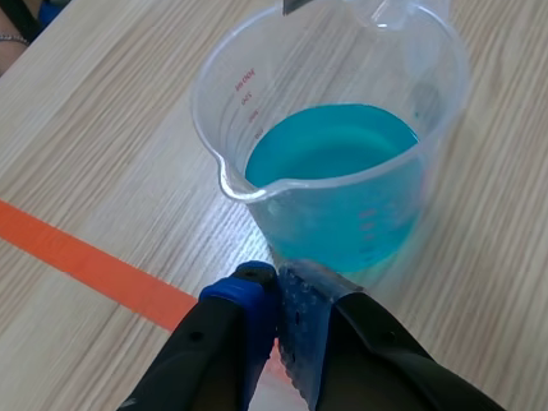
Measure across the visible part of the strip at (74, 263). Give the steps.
Physical size ≈ 2.0 cm
Endpoints: (69, 274), (85, 243)
Size in the image = √((85 − 69)² + (274 − 243)²) = 35 px
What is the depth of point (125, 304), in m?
0.252
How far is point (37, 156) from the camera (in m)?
0.319
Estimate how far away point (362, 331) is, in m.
0.089
